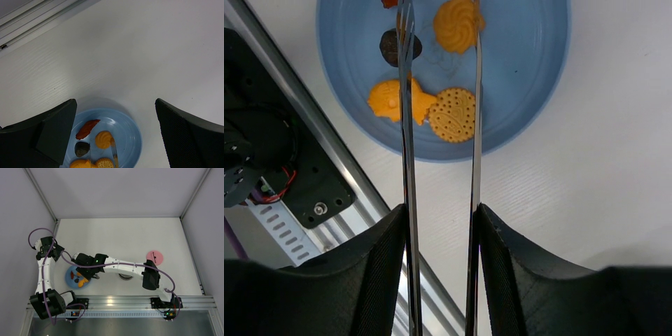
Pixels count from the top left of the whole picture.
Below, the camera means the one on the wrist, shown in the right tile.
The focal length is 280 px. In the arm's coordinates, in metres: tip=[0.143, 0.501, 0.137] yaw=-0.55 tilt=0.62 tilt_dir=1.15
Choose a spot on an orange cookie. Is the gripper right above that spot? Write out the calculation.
Orange cookie: pixel (458, 24)
Going straight down, the gripper lands at: (451, 165)
Gap right in the picture ~ 0.003 m
Gap up in the picture ~ 0.114 m
Picture right, in the arm's axes = (cos(yaw), sin(yaw)) = (cos(-0.55), sin(-0.55)) = (0.853, -0.523)
Picture up, in the arm's axes = (-sin(yaw), cos(yaw)) = (0.523, 0.853)
Move = gap right * picture right + gap up * picture up = 0.003 * (0.853, -0.523) + 0.114 * (0.523, 0.853) = (0.062, 0.096) m
Target = tip + move = (0.143, 0.501) + (0.062, 0.096) = (0.205, 0.597) m
Length of the move = sqrt(0.062**2 + 0.096**2) = 0.114 m
Lined up (within 0.02 m)? 0.114 >= 0.02, so no
